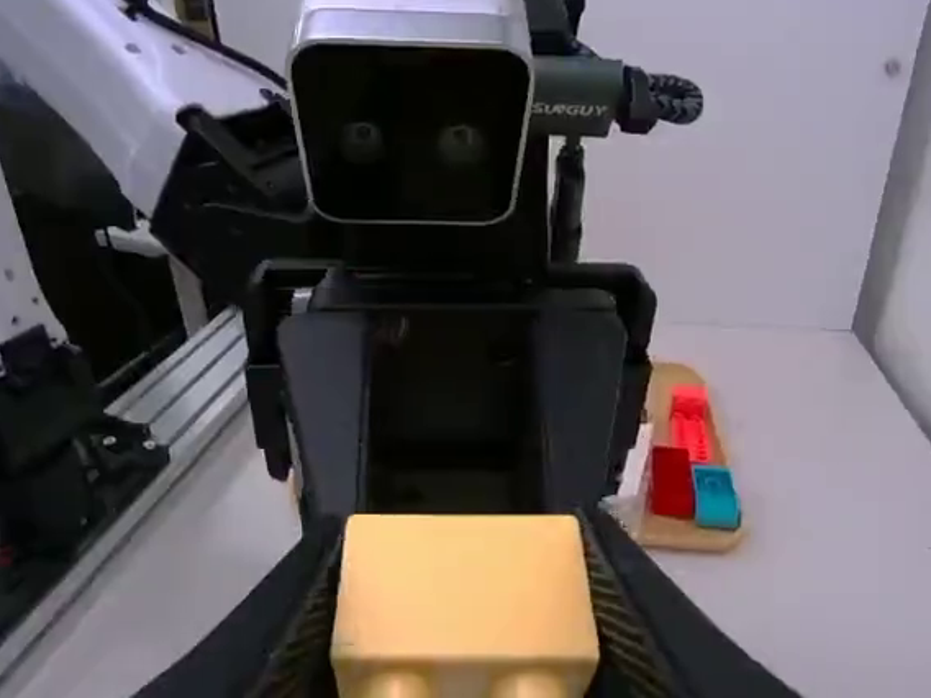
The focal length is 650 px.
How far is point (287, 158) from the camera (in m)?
0.254
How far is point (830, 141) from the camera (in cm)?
69.9
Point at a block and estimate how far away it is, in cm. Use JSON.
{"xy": [463, 590], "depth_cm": 8.1}
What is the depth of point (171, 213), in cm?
24.7
